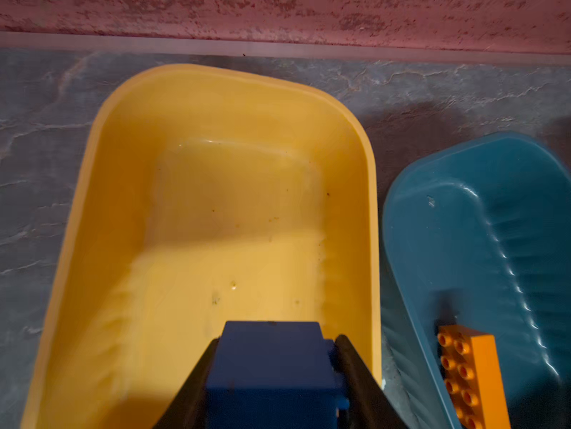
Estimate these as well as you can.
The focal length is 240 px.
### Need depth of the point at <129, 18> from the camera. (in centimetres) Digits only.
21.2

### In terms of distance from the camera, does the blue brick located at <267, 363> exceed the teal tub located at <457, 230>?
no

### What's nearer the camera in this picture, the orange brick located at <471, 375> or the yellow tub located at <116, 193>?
yellow tub

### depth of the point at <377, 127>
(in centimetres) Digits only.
23.9

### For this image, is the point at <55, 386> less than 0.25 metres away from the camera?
yes

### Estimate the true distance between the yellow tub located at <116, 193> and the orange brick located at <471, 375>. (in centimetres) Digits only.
26.6

